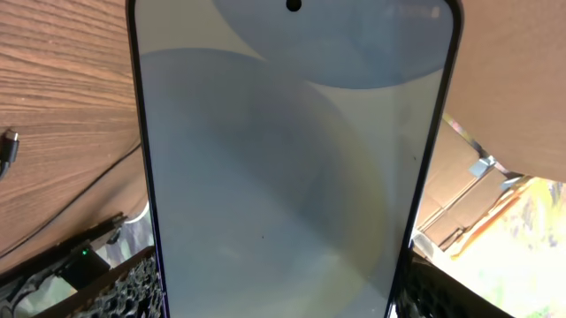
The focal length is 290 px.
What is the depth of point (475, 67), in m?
0.567
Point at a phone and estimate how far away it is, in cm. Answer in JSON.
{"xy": [283, 168], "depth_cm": 7.6}
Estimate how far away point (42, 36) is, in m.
0.206
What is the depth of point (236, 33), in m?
0.065
